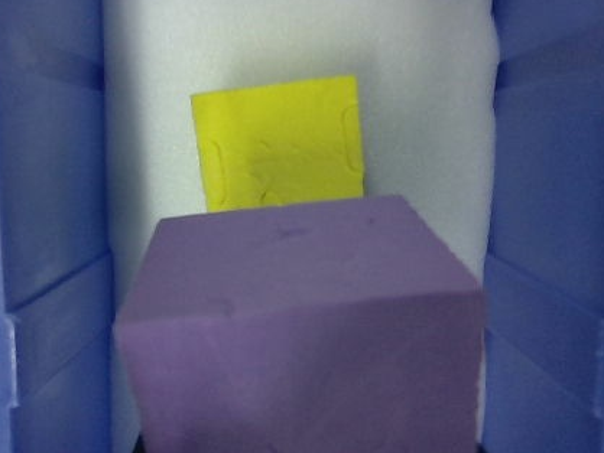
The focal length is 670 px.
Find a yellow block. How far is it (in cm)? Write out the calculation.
Position in the image: (276, 143)
Edge pixels: (199, 152), (360, 135)
Size in pixels = √((360 - 199)² + (152 - 135)²) = 162 px
True size ≈ 5.8 cm
Distance = focal length × true size / size in pixels = 670 × 5.8 / 162 = 24.0 cm
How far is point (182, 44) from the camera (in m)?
0.297
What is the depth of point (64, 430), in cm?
25.9
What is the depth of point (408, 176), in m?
0.299
